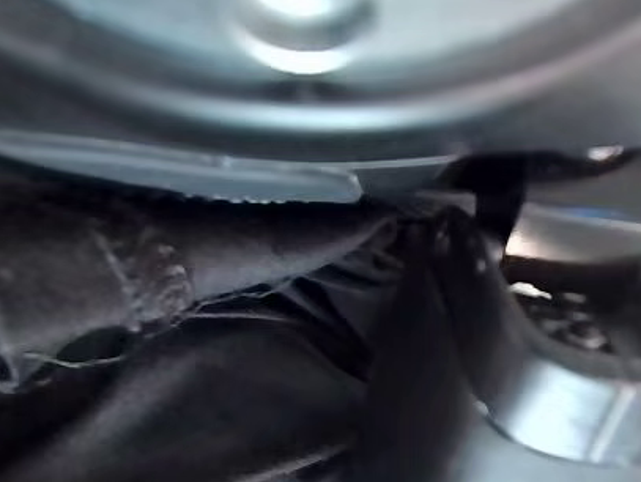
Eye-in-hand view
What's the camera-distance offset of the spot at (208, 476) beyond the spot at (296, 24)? About 3.5 cm.
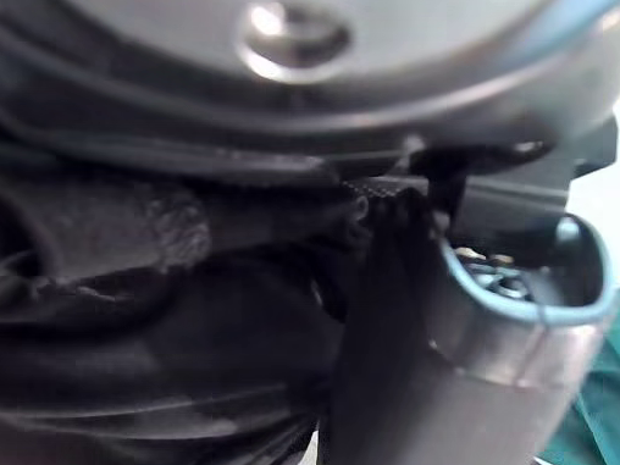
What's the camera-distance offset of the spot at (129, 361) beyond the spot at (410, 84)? About 2.8 cm.
